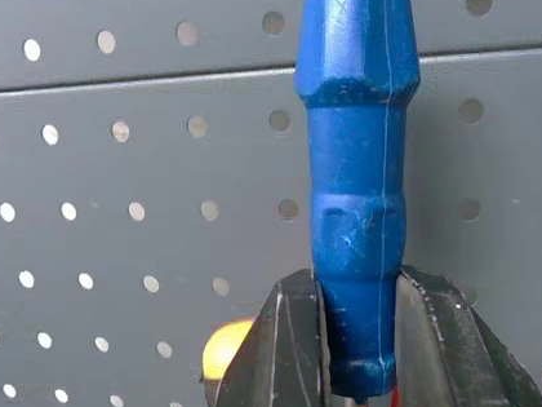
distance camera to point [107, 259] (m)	0.170
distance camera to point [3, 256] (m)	0.185
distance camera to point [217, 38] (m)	0.140
